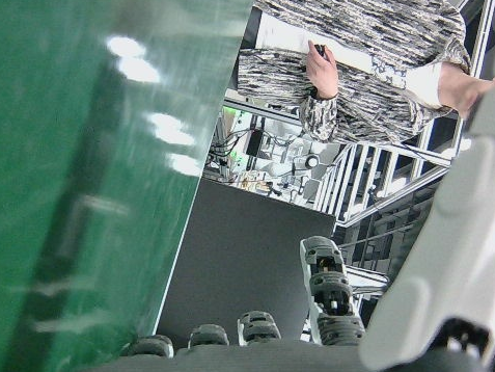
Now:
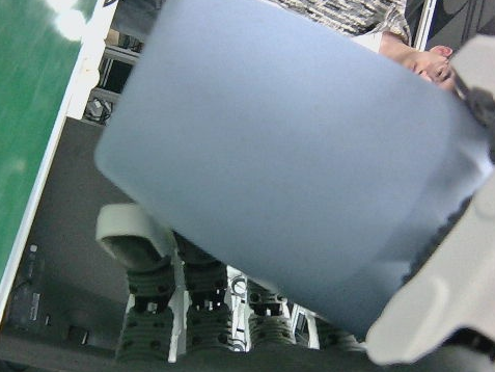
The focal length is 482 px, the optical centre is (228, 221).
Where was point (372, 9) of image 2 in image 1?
[431, 41]
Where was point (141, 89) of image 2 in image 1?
moved
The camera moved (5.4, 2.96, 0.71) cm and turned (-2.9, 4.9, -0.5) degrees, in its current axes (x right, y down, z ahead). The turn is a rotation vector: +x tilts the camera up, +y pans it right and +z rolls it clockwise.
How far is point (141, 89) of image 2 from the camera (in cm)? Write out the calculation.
Same point in image 1: it moved, so can't triangulate
Depth ≈ 12.7 cm
